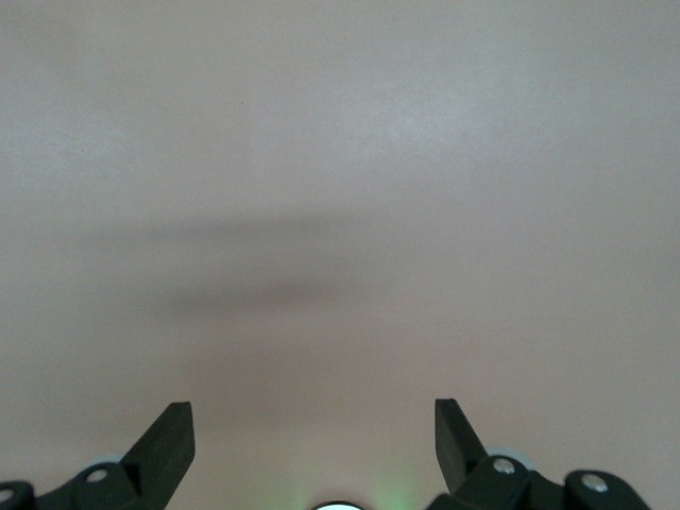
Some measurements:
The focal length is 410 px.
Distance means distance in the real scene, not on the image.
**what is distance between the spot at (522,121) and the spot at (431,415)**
466 millimeters

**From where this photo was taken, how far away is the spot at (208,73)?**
570 millimeters

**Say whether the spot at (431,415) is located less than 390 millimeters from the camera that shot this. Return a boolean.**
false

